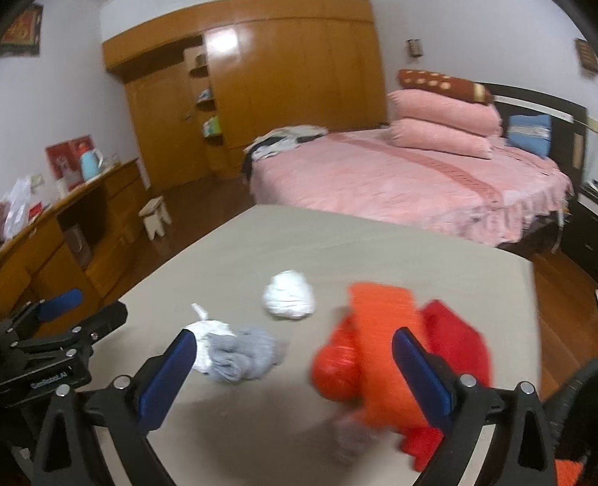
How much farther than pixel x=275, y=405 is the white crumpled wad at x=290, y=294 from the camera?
7.1 cm.
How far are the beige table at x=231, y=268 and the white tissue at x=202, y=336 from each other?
16.8 cm.
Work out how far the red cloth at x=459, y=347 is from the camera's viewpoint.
17.3 cm.
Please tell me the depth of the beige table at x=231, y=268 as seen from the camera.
36.4 cm.
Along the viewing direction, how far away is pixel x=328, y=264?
34.0 cm.
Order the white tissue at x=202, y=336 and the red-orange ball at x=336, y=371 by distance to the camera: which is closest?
The red-orange ball.
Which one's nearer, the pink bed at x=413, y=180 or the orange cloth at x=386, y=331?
The orange cloth.
